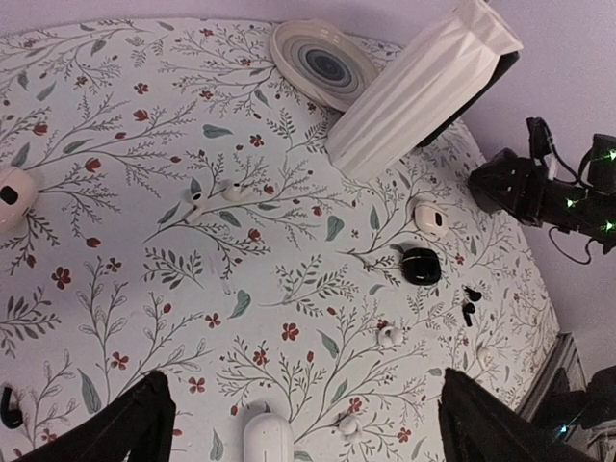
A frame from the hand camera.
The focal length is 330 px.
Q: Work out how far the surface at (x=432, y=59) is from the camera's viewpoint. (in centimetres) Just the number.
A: 23.9
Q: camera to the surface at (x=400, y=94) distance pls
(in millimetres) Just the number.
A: 276
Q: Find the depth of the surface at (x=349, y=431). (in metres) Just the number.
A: 0.257
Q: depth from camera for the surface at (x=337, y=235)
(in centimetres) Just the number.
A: 34.2
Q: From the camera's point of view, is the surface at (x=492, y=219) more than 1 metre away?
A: no
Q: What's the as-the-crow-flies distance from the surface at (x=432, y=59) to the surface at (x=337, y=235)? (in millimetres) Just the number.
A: 197
